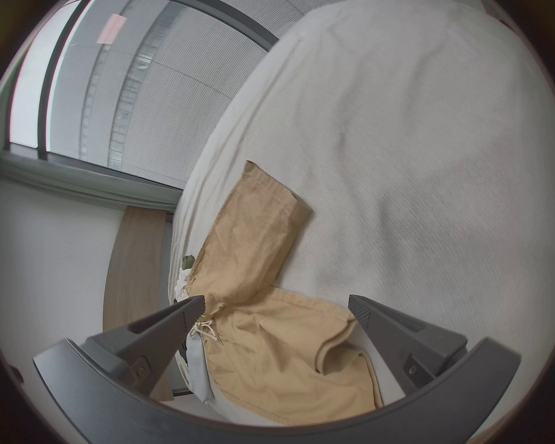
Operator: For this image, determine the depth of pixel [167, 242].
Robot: 1111mm
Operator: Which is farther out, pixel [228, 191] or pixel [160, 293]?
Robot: Pixel [160, 293]
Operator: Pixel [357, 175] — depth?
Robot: 153mm
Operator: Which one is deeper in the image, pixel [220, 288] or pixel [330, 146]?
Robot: Pixel [220, 288]
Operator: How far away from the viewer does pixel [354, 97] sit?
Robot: 166mm
